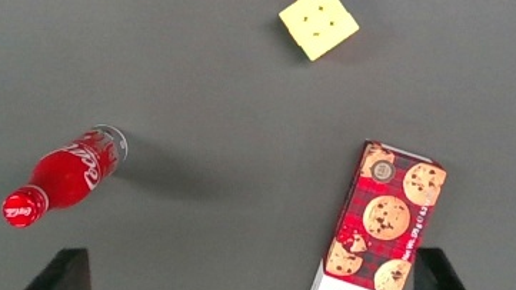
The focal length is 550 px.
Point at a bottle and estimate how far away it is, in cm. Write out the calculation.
Location: (63, 176)
Opposite edges: (50, 152), (78, 202)
Span in the image = √((78 - 50)² + (202 - 152)²) = 57 px
Physical span ≈ 5.2 cm
Depth = focal length × physical span / span in the image = 550 × 5.2 / 57 = 50.2 cm
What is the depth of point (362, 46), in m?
0.59
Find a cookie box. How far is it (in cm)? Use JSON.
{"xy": [373, 255], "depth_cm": 57.1}
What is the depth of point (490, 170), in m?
0.60
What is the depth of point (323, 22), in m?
0.53
